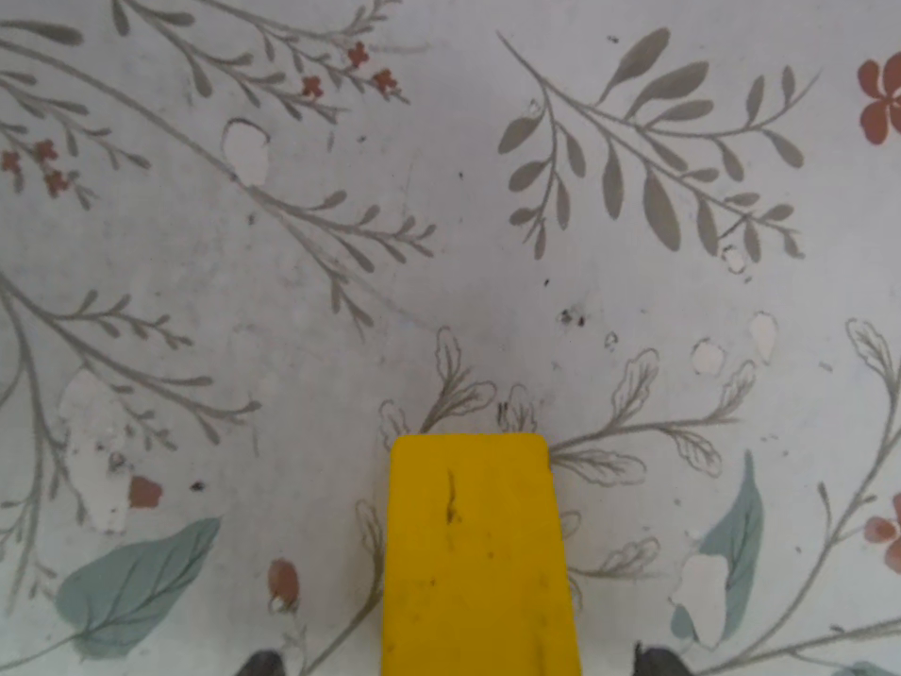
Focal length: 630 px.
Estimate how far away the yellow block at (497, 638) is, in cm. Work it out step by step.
Real size ≈ 2.8 cm
Opposite edges: (383, 642), (574, 637)
Size in the image = √((574 − 383)² + (642 − 637)²) = 191 px
Distance = focal length × real size ÷ size in the image = 630 × 2.8 ÷ 191 = 9.2 cm
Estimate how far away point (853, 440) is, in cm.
12.4
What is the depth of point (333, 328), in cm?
11.9
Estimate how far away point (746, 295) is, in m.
0.123
